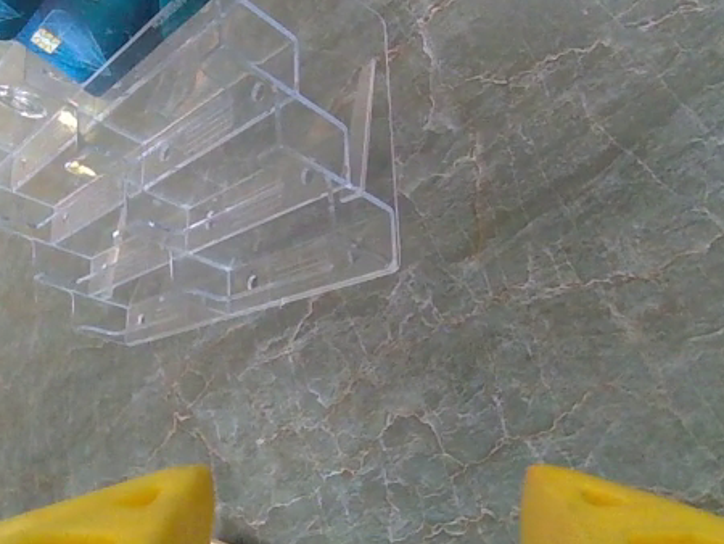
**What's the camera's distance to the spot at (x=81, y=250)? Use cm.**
About 34.2 centimeters.

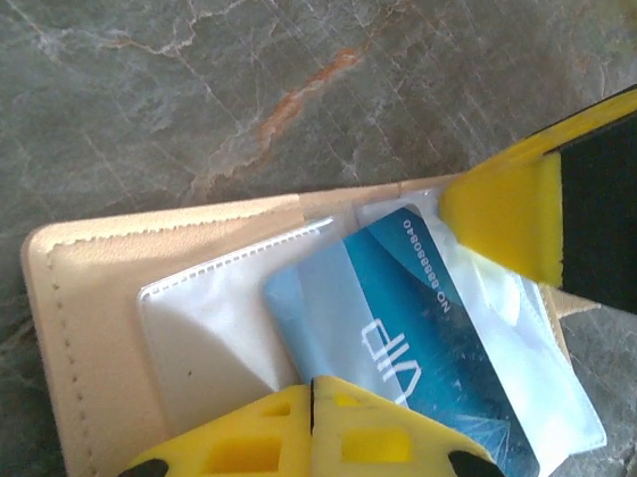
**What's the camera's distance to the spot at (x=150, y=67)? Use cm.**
About 10.1 centimeters.

